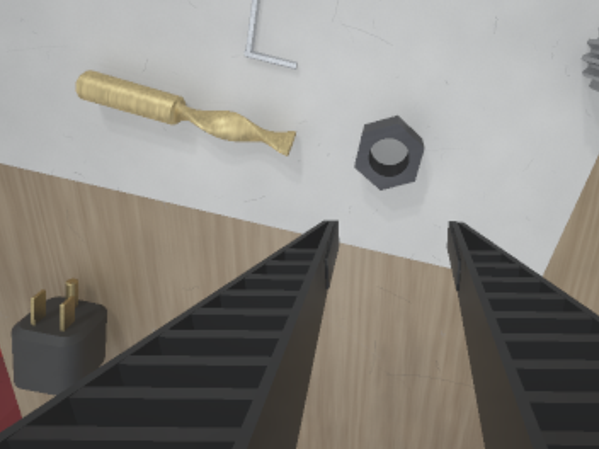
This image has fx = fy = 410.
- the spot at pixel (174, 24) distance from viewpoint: 16.3 centimeters
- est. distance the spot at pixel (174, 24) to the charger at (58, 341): 14.8 centimeters
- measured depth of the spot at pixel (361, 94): 15.9 centimeters
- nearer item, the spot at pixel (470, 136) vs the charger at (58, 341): the spot at pixel (470, 136)
